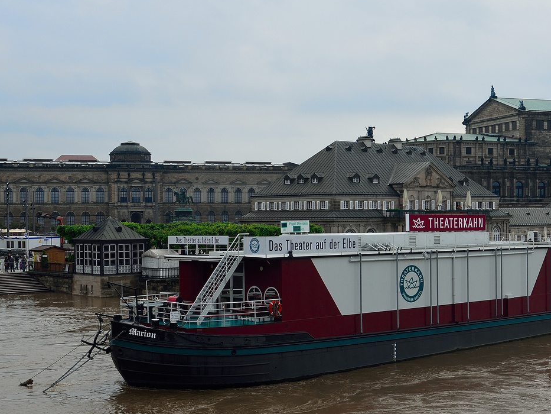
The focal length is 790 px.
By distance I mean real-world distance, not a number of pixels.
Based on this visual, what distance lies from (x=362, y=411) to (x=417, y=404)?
2164 mm

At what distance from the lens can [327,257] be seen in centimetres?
3186

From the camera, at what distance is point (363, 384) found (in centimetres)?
2968

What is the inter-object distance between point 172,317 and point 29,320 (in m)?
26.0

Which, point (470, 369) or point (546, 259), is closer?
point (470, 369)

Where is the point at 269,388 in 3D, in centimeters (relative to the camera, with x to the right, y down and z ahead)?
(-21, 662, 2879)

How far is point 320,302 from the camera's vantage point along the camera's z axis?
102ft

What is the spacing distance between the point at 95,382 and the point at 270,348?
7.58 m

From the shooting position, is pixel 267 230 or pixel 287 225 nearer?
pixel 287 225

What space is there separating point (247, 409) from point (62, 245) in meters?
57.3

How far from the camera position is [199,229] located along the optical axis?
7722 cm

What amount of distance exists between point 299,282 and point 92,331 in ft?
60.5

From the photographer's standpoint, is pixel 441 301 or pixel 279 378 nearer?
pixel 279 378

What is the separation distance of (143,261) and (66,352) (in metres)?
31.3

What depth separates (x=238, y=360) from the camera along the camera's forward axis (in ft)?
93.3

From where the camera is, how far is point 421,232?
36415mm

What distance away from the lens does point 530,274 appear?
131 ft

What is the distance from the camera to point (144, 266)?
2754 inches

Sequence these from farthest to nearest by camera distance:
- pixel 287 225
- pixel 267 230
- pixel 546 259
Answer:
pixel 267 230 → pixel 546 259 → pixel 287 225

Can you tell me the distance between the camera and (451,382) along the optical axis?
3011 centimetres

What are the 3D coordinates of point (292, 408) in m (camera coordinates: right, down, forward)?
(0.58, 6.81, 26.48)

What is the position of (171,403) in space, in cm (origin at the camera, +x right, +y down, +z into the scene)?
(-357, 676, 2745)

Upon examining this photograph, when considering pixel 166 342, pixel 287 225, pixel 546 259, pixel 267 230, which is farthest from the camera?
pixel 267 230
